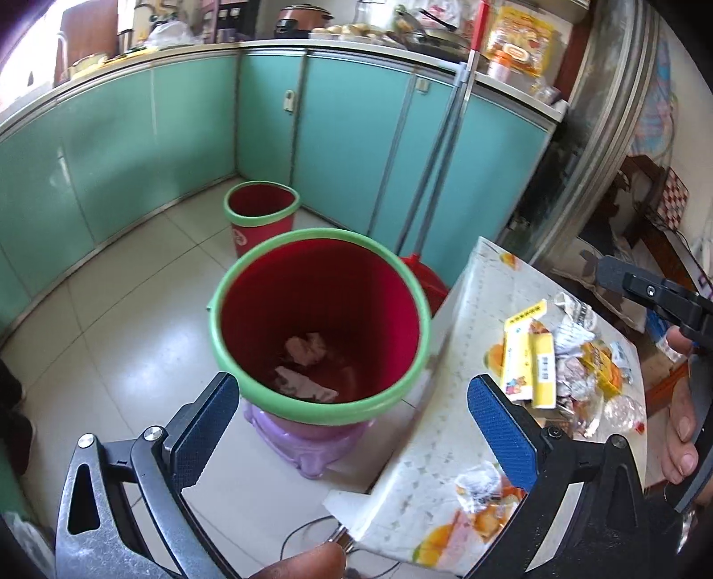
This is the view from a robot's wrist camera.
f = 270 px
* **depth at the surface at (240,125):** 42.2 inches
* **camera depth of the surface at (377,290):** 15.1 inches
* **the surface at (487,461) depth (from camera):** 8.9 inches
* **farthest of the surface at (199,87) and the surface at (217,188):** the surface at (217,188)
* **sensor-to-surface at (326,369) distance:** 18.7 inches
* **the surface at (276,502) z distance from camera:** 19.3 inches
